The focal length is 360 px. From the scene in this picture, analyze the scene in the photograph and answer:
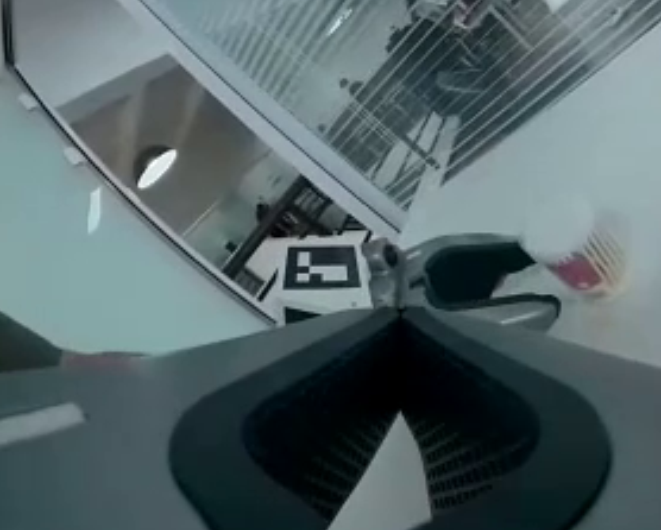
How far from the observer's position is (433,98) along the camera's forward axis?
534 mm

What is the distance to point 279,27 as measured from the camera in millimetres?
567

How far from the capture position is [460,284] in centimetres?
29.2

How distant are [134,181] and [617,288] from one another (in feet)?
11.581

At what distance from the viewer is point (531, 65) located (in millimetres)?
413

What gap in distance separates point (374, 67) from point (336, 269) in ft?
1.457

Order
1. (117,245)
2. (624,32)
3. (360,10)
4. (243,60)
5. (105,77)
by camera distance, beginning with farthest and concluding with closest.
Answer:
1. (105,77)
2. (117,245)
3. (243,60)
4. (360,10)
5. (624,32)

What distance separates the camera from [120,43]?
156.7 centimetres

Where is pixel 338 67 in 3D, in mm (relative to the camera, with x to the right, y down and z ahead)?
(4, -345, 576)

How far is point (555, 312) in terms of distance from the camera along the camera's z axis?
217 millimetres

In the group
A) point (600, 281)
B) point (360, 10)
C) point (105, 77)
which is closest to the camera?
point (600, 281)

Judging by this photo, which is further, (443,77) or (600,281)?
(443,77)

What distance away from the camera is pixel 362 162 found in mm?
707

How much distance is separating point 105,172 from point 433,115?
53.39 inches

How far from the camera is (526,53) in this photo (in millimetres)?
404

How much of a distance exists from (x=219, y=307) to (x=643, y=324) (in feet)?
4.675

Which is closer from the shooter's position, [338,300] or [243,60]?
[338,300]

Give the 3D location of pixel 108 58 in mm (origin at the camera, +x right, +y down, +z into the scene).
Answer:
(-1182, -927, 1533)

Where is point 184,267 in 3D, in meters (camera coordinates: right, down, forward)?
(-0.565, 0.027, 1.442)

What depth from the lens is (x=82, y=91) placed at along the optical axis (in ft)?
4.701

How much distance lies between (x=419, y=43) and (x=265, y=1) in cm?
30.6

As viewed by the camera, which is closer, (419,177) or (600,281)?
(600,281)

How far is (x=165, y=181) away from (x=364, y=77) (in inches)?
136.53
